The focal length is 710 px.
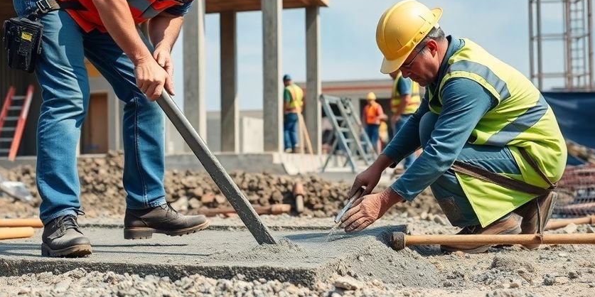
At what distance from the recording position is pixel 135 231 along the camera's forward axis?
11.7ft

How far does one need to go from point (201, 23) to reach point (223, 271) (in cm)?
870

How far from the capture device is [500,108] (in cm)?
354

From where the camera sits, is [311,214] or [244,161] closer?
[311,214]

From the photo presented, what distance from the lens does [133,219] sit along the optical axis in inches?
141

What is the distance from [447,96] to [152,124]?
1.44m

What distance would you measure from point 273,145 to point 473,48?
295 inches

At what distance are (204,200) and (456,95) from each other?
5.30 metres

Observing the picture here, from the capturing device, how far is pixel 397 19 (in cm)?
352

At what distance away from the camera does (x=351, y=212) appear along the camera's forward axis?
3.30 metres

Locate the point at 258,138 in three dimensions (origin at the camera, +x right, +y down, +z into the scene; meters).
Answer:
(-1.18, -0.29, 21.66)

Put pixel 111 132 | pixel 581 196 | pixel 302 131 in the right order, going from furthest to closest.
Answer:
1. pixel 111 132
2. pixel 302 131
3. pixel 581 196

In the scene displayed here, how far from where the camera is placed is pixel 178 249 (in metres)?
3.34

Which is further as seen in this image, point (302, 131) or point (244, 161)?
point (302, 131)

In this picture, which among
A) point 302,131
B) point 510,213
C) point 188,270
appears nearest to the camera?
point 188,270

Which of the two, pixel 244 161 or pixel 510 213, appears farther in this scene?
pixel 244 161

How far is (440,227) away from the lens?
5108mm

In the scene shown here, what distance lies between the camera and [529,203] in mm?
3836

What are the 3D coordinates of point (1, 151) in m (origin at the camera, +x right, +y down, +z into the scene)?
(-6.16, 0.07, 14.94)

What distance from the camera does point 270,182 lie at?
28.6 feet

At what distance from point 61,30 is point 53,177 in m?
0.65

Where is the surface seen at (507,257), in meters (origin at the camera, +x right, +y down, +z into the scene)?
(1.00, 0.52, 3.38)

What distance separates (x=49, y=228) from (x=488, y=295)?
1.84 m
